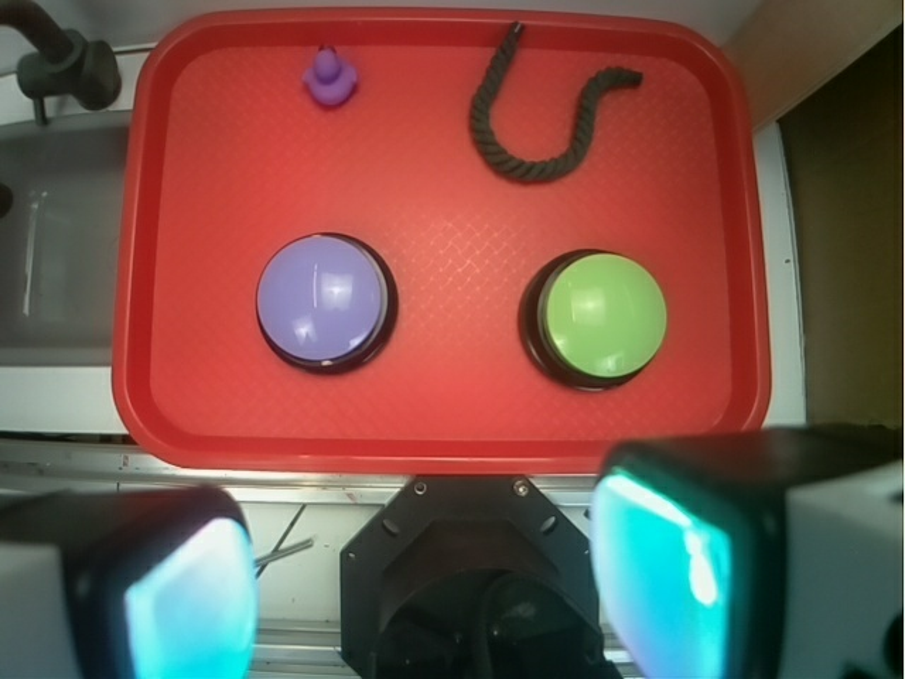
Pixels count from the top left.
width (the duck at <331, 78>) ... 28 millimeters
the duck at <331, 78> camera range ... 286 millimeters
